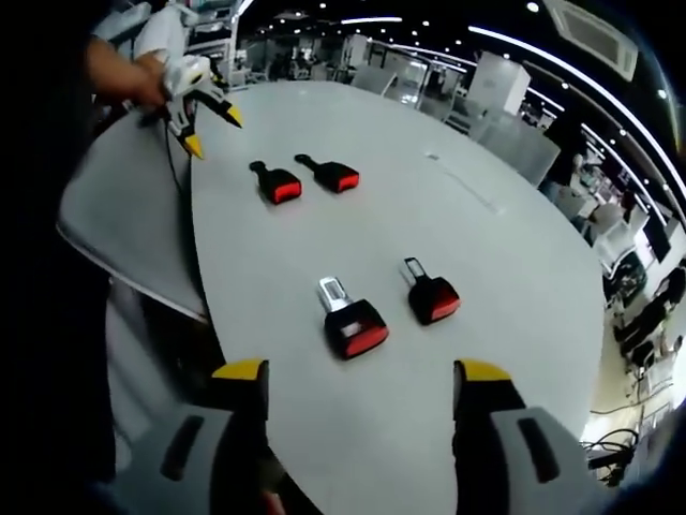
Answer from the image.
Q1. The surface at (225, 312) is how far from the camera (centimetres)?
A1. 20.9

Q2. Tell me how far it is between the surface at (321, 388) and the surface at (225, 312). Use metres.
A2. 0.125

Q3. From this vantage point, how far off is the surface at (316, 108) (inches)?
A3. 28.6

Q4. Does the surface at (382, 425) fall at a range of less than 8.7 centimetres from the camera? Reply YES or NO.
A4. NO

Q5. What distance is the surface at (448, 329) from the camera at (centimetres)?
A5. 24.1

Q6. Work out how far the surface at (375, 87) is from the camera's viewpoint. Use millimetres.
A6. 1287

